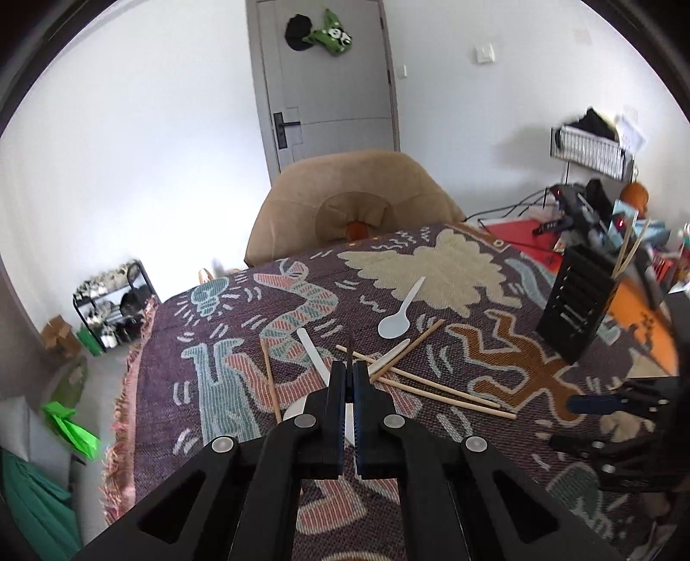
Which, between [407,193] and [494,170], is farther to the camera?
[494,170]

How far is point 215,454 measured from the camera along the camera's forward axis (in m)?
0.061

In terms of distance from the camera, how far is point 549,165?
64.3 cm

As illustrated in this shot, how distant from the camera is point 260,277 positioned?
458 mm

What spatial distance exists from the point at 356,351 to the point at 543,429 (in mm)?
224

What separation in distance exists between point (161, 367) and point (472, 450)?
378 millimetres

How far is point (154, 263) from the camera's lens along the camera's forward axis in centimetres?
144.9

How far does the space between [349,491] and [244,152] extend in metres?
1.644

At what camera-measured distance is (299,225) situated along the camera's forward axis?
641mm

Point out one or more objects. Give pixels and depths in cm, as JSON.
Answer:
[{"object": "white spoon", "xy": [399, 314], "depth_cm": 32.6}, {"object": "chair", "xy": [353, 203], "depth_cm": 66.4}]

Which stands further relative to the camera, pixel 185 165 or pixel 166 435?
pixel 185 165

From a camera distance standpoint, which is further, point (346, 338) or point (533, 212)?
point (533, 212)

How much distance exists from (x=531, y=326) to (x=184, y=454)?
0.436 metres

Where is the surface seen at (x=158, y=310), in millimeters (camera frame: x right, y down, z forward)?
(-347, 18, 401)

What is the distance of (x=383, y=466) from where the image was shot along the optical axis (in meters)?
0.066

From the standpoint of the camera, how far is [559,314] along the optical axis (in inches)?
9.40

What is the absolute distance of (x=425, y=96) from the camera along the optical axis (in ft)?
3.627

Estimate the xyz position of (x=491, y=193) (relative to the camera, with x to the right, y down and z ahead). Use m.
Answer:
(0.643, -0.475, 0.987)
